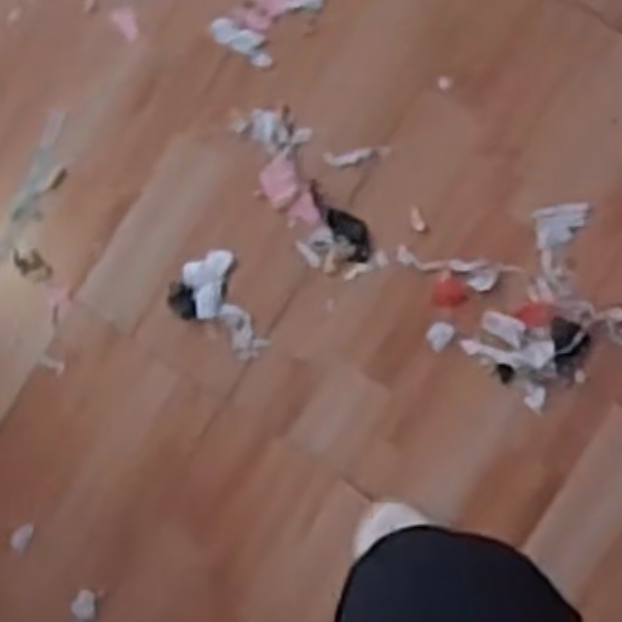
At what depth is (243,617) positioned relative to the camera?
4.303ft

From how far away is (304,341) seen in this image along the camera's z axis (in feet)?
4.270

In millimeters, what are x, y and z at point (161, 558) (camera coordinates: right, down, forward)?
(-174, 288, 1339)

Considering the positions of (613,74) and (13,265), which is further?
(13,265)

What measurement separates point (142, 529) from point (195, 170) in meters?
0.424

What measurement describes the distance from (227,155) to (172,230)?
0.110 m

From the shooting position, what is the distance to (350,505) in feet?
4.214

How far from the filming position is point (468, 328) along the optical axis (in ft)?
4.170

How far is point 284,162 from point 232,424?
0.307m

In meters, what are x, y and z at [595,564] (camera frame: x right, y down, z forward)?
(0.307, 0.273, 1.233)

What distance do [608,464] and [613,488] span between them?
0.085ft

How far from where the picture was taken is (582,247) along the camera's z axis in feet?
4.102

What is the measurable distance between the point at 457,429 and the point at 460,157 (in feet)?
1.005

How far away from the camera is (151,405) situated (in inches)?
52.97

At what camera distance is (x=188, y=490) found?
1333 millimetres

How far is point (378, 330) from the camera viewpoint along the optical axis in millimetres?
1286

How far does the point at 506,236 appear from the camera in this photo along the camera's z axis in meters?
1.266

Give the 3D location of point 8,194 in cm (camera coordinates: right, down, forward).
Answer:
(-36.3, -14.0, 136.7)

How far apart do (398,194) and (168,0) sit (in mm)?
355
